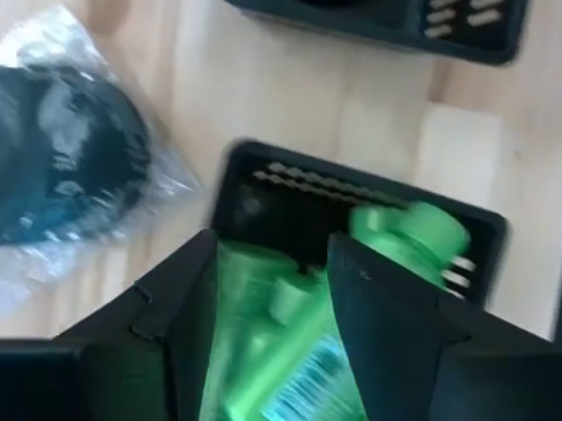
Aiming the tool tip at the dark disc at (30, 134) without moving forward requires 94 millimetres to the left and 14 millimetres up.
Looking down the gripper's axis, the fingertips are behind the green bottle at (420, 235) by 36 millimetres.
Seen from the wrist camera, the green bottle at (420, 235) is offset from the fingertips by 53 millimetres to the right.
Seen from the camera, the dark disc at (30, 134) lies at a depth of 178 millimetres.
